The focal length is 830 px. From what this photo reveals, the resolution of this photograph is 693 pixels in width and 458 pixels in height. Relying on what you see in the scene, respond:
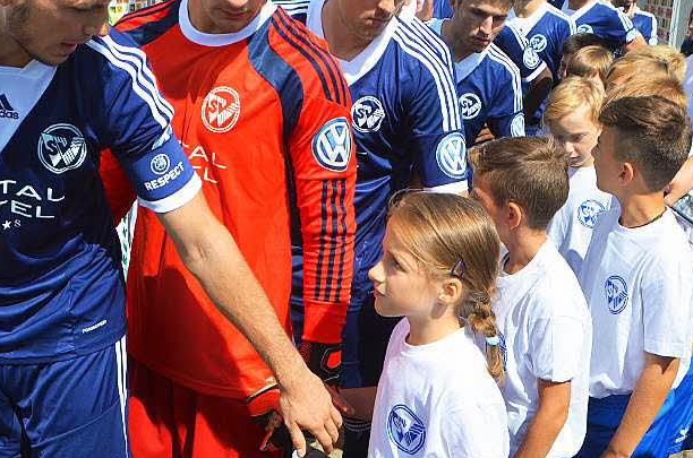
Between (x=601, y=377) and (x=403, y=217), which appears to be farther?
(x=601, y=377)

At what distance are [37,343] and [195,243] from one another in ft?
1.48

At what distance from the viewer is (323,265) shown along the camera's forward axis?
232cm

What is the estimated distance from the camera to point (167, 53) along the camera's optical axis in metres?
2.27

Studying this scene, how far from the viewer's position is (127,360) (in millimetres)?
2385

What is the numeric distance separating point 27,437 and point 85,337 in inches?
11.5

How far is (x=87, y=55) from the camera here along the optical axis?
1.83m

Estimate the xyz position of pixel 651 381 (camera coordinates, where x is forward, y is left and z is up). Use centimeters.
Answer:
(246, -87, -43)

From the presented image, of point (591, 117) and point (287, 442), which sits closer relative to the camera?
point (287, 442)

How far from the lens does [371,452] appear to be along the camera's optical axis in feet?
7.14

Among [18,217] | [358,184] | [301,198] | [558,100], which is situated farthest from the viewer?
[558,100]

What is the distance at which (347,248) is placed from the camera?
2.35 m

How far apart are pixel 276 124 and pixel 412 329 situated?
64cm

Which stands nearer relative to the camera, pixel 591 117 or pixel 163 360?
pixel 163 360

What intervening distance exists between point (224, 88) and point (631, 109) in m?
1.26

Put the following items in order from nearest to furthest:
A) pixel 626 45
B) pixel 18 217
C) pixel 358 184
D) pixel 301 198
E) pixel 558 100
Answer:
pixel 18 217, pixel 301 198, pixel 358 184, pixel 558 100, pixel 626 45

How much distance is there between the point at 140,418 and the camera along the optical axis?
2420mm

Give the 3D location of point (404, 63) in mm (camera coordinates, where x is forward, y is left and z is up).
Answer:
(2670, -188, 535)

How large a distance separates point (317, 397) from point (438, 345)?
320mm

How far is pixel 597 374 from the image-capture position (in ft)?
8.56

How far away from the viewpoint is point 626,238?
257 cm

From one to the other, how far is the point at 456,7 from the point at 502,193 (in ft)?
6.48

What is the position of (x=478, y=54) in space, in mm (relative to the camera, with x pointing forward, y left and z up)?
(4078, -646, 858)
